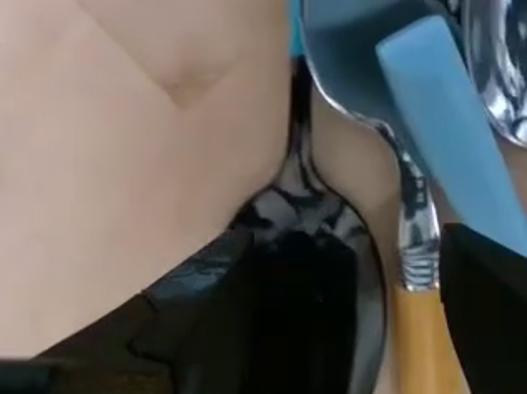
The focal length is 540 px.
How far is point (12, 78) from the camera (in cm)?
11.8
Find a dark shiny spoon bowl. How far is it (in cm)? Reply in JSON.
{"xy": [315, 358], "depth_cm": 11.8}
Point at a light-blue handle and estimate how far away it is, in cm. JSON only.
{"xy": [429, 82], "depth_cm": 10.8}
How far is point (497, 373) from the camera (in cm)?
8.0
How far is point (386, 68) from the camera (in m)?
0.108
